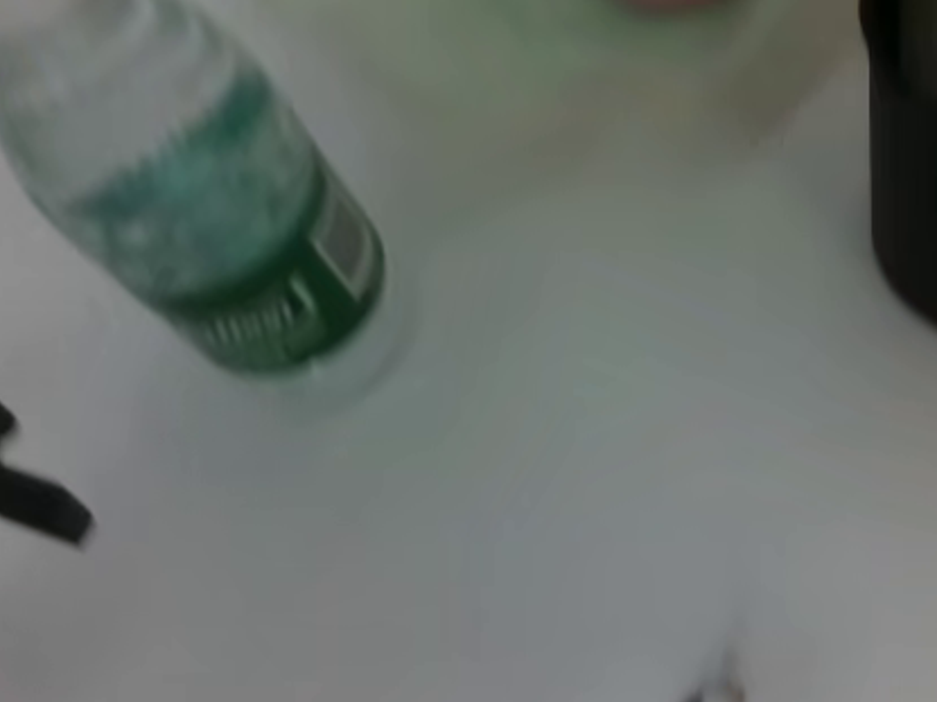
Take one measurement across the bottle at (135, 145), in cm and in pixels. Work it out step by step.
Real span: about 5.6 cm
Edges: (56, 225), (236, 45)
Apparent span = sqrt((236 - 56)^2 + (225 - 45)^2) = 255 px
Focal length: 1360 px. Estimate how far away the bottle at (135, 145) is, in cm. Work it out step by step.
Distance = focal length * real span / apparent span = 1360 * 5.6 / 255 = 29.9 cm
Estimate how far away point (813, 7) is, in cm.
41.8
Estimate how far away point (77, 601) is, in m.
0.379
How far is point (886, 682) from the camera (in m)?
0.328
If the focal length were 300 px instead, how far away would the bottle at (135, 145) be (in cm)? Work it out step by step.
Distance = focal length * real span / apparent span = 300 * 5.6 / 255 = 6.6 cm
